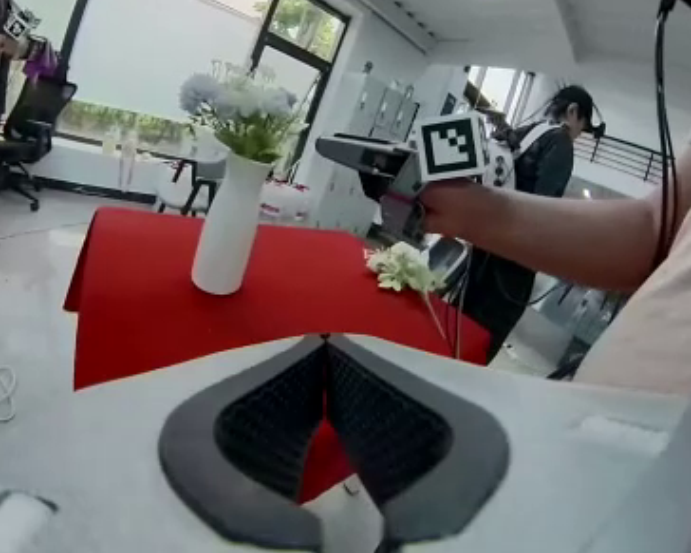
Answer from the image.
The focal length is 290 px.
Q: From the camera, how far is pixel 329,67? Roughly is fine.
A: 9 feet.
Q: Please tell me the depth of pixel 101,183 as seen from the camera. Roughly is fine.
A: 6 feet.
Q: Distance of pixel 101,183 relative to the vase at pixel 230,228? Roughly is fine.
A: 8 feet.
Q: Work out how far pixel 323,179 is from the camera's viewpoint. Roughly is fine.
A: 10 feet.
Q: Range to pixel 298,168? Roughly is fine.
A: 11 feet.
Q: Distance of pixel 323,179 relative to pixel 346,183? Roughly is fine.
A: 1 foot.
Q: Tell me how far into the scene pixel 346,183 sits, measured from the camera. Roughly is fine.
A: 10 feet.
